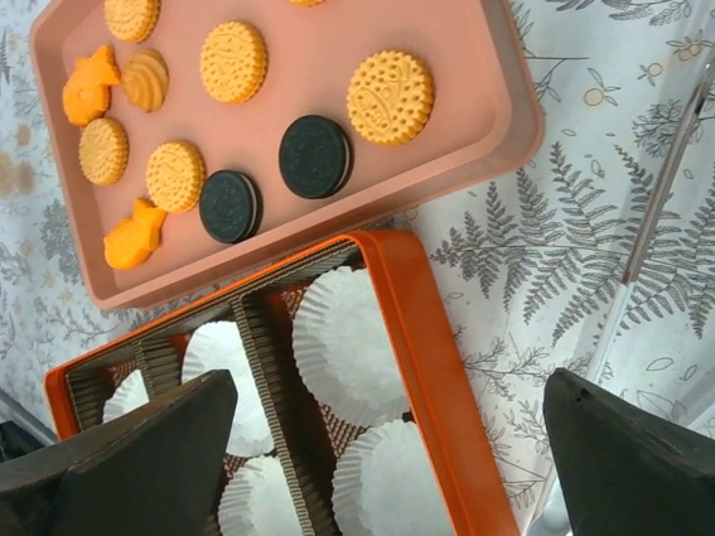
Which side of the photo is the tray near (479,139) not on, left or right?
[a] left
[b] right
a
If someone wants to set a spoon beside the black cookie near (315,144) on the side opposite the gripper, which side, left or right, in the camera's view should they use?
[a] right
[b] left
b
